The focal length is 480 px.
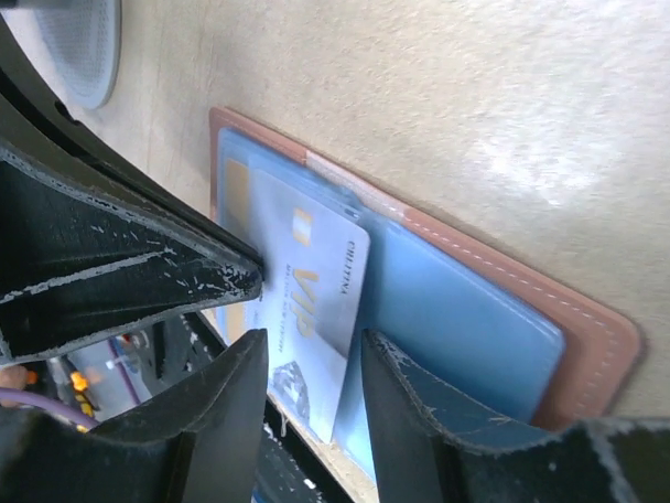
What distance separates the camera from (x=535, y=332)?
0.330ft

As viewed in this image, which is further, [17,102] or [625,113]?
[17,102]

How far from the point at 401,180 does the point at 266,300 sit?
0.077m

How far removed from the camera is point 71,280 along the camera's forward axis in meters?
0.144

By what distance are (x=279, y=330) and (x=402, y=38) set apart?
0.353 feet

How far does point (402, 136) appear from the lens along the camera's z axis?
122 mm

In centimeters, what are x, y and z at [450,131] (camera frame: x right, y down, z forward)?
(2.6, -2.8, 11.2)

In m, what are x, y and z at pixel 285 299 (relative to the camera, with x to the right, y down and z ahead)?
(-0.017, 0.017, 0.167)

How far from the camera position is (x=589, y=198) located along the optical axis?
0.302ft

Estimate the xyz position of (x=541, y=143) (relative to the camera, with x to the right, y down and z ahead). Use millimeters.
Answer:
(41, -21, 96)

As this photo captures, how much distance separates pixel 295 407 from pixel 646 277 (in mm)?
133

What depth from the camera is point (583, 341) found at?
0.098 m

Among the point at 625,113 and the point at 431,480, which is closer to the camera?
the point at 431,480

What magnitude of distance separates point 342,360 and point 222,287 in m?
0.046

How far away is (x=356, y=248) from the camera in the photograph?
13.5cm

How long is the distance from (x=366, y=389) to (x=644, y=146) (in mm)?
83

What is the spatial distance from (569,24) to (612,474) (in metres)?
0.082

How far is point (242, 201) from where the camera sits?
0.171 meters

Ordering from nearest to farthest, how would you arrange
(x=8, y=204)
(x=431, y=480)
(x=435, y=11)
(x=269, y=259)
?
(x=431, y=480) → (x=435, y=11) → (x=8, y=204) → (x=269, y=259)

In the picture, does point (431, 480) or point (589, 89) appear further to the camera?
point (589, 89)

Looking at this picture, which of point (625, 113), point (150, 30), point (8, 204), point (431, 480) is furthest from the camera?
point (150, 30)

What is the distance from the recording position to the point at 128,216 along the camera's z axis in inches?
5.28

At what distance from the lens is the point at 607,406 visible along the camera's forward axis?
10.0cm
